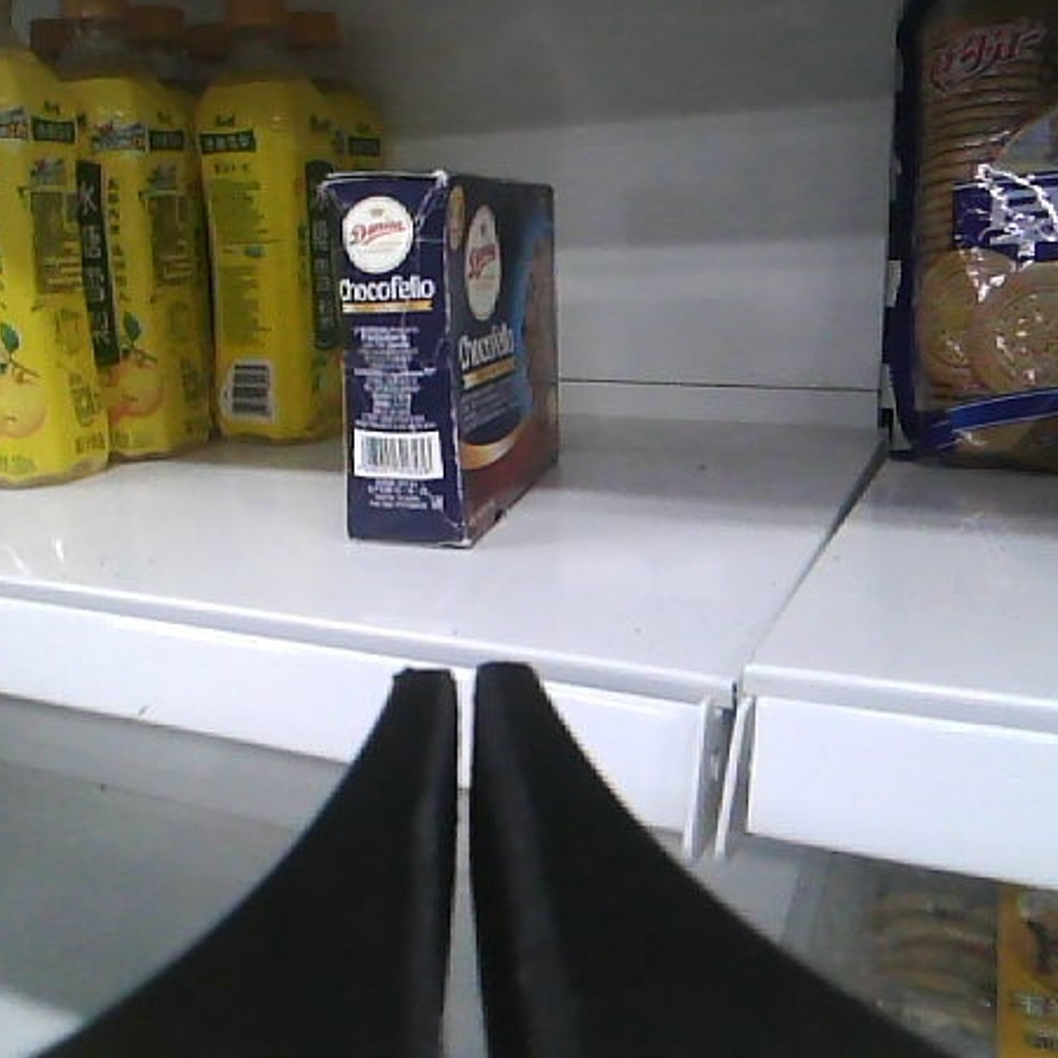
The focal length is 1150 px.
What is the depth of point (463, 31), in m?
0.620
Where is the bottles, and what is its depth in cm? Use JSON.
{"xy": [3, 266], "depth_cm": 46.7}
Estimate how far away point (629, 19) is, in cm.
58.0
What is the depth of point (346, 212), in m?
0.360
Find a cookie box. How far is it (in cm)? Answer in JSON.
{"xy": [437, 350], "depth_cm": 36.1}
